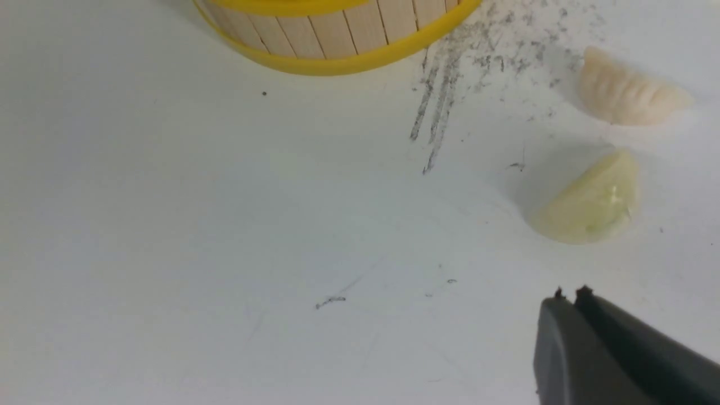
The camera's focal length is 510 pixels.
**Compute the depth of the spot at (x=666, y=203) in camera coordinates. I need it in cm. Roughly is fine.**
From where the picture was taken, the spot at (x=666, y=203) is about 25 cm away.

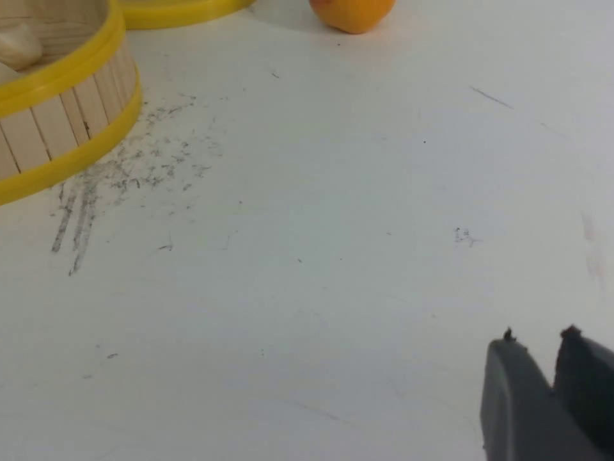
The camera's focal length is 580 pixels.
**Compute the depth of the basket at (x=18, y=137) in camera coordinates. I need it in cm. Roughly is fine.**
From where the picture was taken, the basket at (x=18, y=137) is about 33 cm away.

